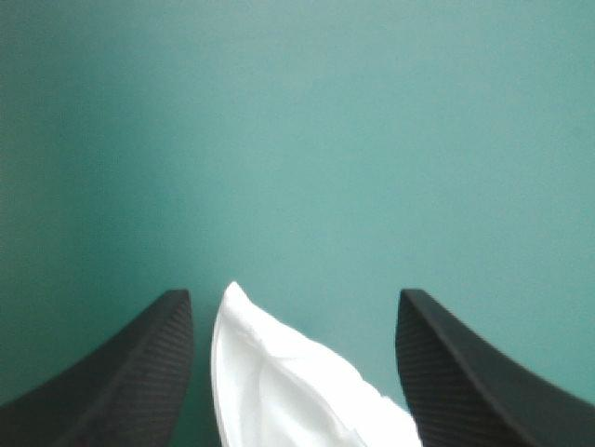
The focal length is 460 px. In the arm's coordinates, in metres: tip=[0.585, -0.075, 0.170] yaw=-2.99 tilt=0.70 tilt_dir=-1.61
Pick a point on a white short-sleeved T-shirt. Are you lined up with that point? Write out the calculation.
White short-sleeved T-shirt: at (280, 392)
Spot straight below the gripper: (271, 333)
Offset right in the image ≈ 0.004 m
Offset up in the image ≈ -0.022 m
Image right, in the arm's axes = (cos(yaw), sin(yaw)) = (cos(-2.99), sin(-2.99)) = (-0.989, -0.151)
Image up, in the arm's axes = (-sin(yaw), cos(yaw)) = (0.151, -0.989)
Move = offset right * image right + offset up * image up = 0.004 * (-0.989, -0.151) + (-0.022) * (0.151, -0.989) = (-0.007, 0.021) m
Goal = tip + move = (0.585, -0.075) + (-0.007, 0.021) = (0.578, -0.054) m
Length of the move = sqrt((-0.007)^2 + 0.021^2) = 0.022 m
Lined up (within 0.02 m)? 0.022 >= 0.02, so no
